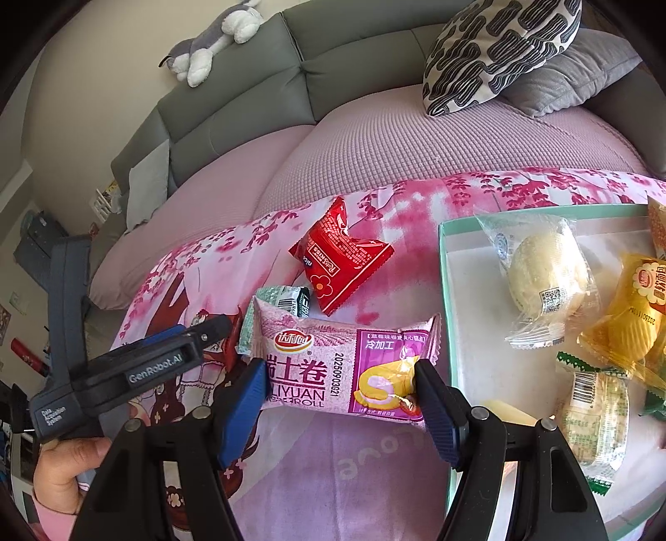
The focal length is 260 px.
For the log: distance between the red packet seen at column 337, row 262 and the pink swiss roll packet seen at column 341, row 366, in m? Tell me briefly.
Around 0.098 m, point to point.

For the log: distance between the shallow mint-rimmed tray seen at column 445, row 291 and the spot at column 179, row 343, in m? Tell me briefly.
Around 0.159 m, point to point.

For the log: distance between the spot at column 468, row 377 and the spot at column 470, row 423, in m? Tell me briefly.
Around 0.073 m, point to point.

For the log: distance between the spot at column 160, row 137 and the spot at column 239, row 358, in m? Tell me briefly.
Around 1.382 m, point to point.

